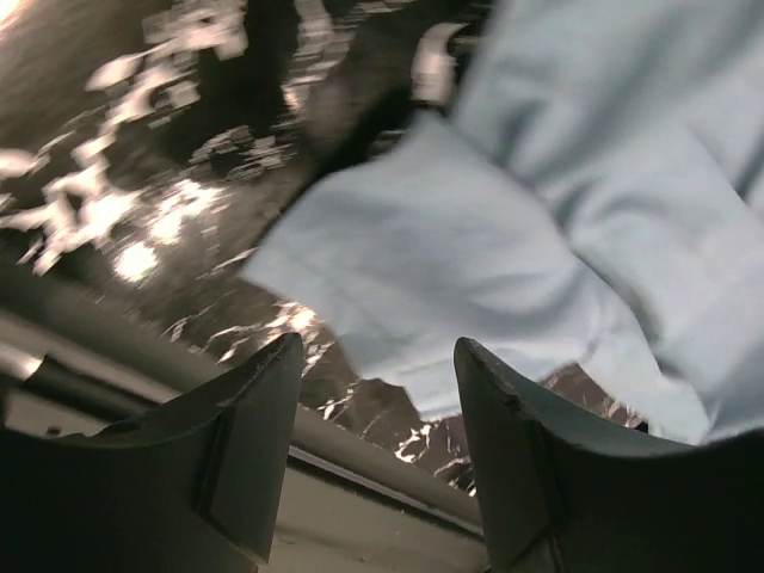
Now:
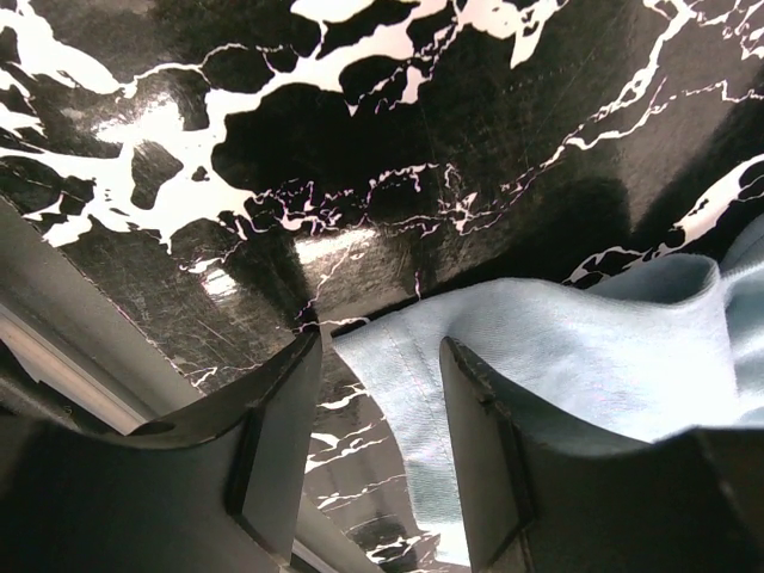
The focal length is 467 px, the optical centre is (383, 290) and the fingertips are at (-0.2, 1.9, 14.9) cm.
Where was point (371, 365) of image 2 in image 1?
[275, 279]
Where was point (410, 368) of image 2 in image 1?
[301, 272]
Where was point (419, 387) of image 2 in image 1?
[314, 281]
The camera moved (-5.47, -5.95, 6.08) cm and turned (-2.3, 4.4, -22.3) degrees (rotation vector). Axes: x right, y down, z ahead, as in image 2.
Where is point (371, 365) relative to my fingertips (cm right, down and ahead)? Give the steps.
Match in image 1: (275, 279)
Lens distortion: small
Corrected for the turn = (275, 279) rotated by (2.3, -4.4, 22.3) degrees = (253, 212)
Shift in y = 212 - 365 = -153 px
Pixels from centre = 212 - 290 = -78 px
Depth = (focal length * move down - pixels from centre * move ahead) / shift = (467 * (-5.95) - (-78) * 6.08) / (-153) = (-2778.65 - (-474.24)) / (-153) = -2304.41 / (-153) = 15.1 cm
Right of the camera = (x - centre x) * depth / focal length = (371 - 383) * 15.1 / 467 = -0.4 cm
Down from the camera = (y - centre y) * depth / focal length = (365 - 290) * 15.1 / 467 = 2.4 cm
From the fingertips = (right, down, depth) - fingertips = (-0.4, 2.4, 15.1) - (-0.2, 1.9, 14.9) = (-0.2, 0.5, 0.2) cm
Between the fingers? yes
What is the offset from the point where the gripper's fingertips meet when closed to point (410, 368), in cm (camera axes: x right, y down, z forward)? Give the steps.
Match in image 1: (301, 272)
Lens distortion: small
Corrected for the turn = (301, 272) rotated by (2.3, -4.4, 22.3) degrees = (281, 216)
Shift in y = 216 - 368 = -152 px
Pixels from centre = 216 - 290 = -74 px
Depth = (focal length * move down - pixels from centre * move ahead) / shift = (467 * (-5.95) - (-74) * 6.08) / (-152) = (-2778.65 - (-449.92)) / (-152) = -2328.73 / (-152) = 15.3 cm
Right of the camera = (x - centre x) * depth / focal length = (410 - 383) * 15.3 / 467 = 0.9 cm
Down from the camera = (y - centre y) * depth / focal length = (368 - 290) * 15.3 / 467 = 2.6 cm
From the fingertips = (right, down, depth) - fingertips = (0.9, 2.6, 15.3) - (-0.2, 1.9, 14.9) = (1.1, 0.7, 0.4) cm
Between the fingers? yes
